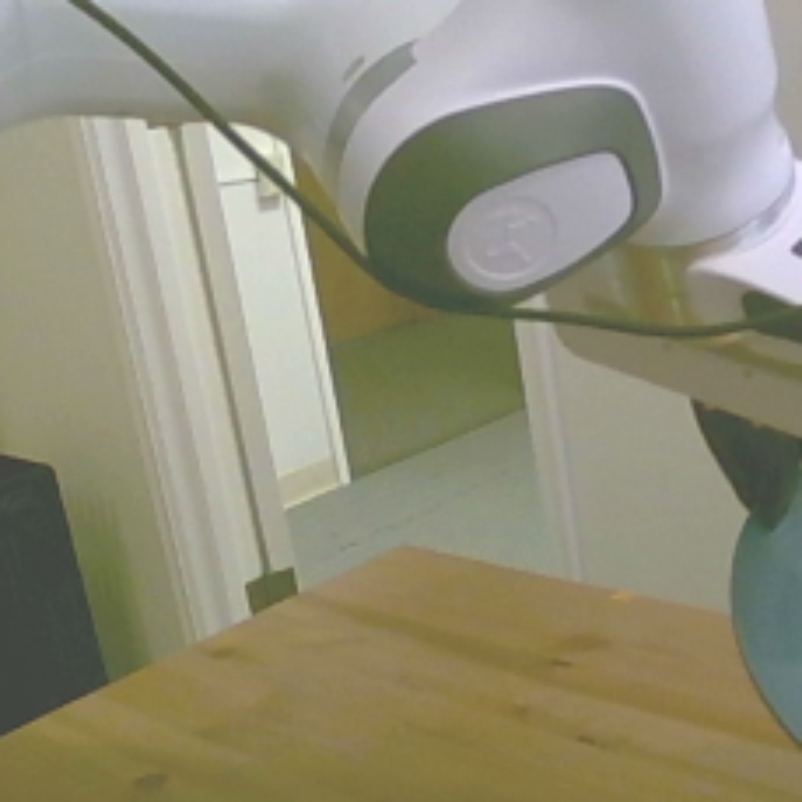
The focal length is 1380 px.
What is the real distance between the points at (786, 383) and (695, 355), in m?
0.05
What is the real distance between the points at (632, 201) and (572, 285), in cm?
15.5
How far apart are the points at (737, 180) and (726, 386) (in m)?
0.13
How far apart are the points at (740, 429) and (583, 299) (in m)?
0.10
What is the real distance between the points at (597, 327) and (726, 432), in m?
0.08
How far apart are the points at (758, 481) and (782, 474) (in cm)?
1.4
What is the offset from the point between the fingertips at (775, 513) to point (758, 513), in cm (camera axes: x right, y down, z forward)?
-1.0, -0.1, -1.2
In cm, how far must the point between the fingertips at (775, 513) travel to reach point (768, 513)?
2.0
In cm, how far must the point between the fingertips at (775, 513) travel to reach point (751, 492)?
3.0
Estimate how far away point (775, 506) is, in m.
0.68
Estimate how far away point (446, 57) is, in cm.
46.8
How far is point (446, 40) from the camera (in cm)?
47.2
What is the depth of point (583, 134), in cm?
46.6
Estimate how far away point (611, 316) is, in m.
0.64
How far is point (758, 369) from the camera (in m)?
0.60
